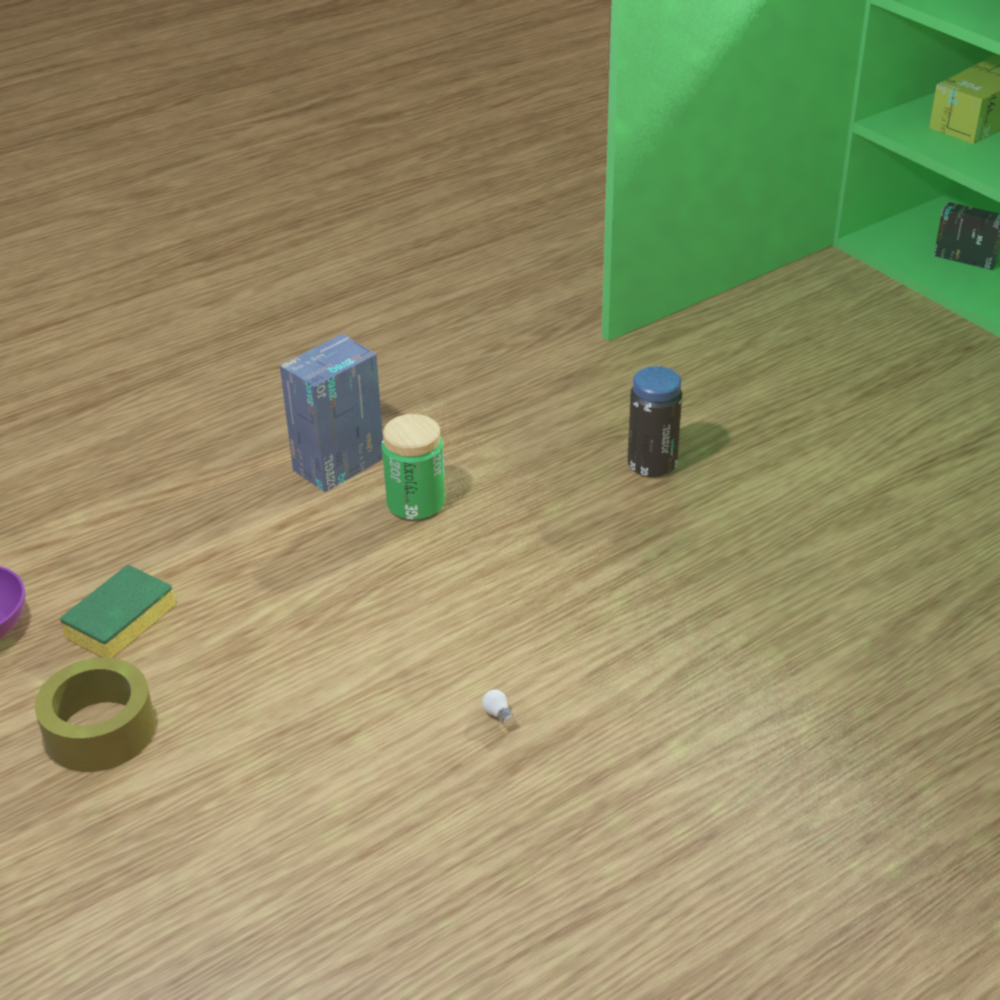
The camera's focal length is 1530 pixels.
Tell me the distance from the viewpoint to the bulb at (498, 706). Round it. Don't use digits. one hundred fifty-one centimetres
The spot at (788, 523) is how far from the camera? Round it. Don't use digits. one hundred seventy-six centimetres
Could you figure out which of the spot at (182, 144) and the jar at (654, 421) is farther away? the spot at (182, 144)
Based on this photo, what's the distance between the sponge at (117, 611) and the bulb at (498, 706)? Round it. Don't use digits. forty-two centimetres
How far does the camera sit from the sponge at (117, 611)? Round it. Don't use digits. one hundred sixty-one centimetres
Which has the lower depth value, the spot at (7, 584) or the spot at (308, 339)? the spot at (7, 584)
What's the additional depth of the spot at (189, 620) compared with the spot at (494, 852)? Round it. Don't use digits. twenty-five centimetres
